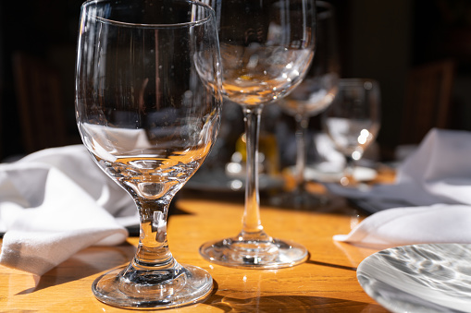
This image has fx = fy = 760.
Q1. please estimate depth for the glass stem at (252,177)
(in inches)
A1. Around 22.5in.

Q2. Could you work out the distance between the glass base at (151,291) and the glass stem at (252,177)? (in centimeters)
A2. Estimated: 14.3cm.

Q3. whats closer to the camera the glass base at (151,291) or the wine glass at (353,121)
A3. The nearer one is the glass base.

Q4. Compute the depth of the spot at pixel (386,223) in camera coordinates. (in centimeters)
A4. I'd estimate 55.9cm.

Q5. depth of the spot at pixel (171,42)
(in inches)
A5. Roughly 18.2in from the viewpoint.

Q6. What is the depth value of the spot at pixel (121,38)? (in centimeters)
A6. The camera is 46.0cm from the spot at pixel (121,38).

